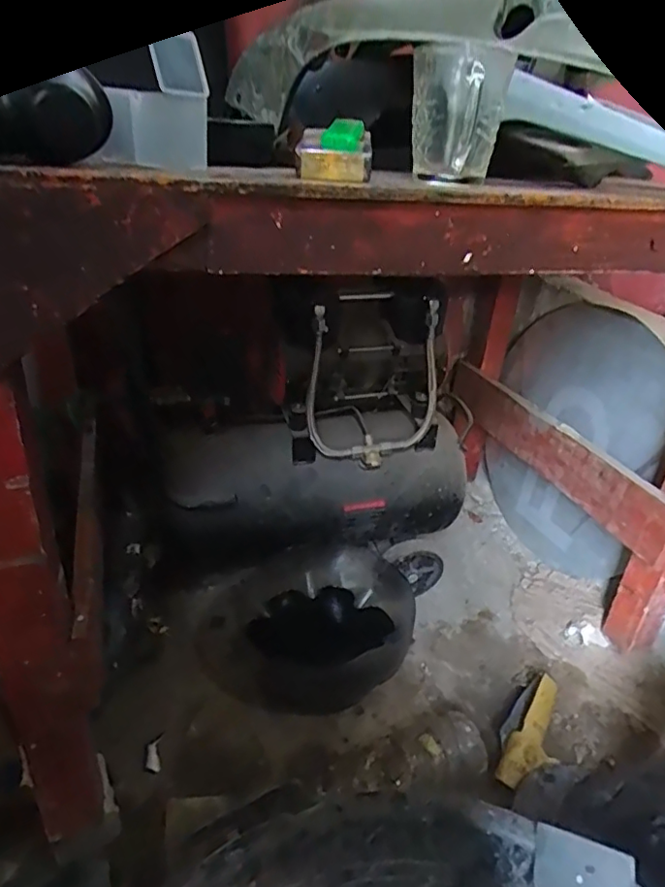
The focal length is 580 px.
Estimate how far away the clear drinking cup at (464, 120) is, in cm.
41.1
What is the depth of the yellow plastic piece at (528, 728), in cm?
77.0
